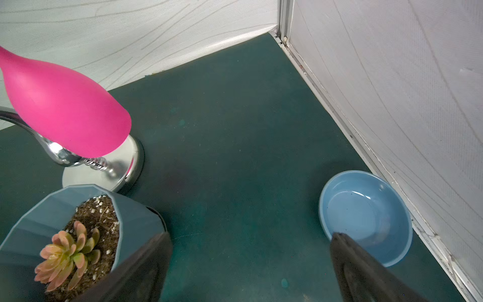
How far are you from the reddish succulent? Measure from the fingertips.
A. 48.9 cm
B. 23.0 cm
B.

How far from the camera would you say the blue bowl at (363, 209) is?
A. 51.4 cm
B. 14.8 cm
C. 27.6 cm
C.

Please report the left/right offset of the blue-grey pot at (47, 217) from the gripper.
A. 24.4 cm to the right
B. 24.4 cm to the left
B.

which way to nudge the arm for the blue bowl, left or right
A. right
B. left
A.

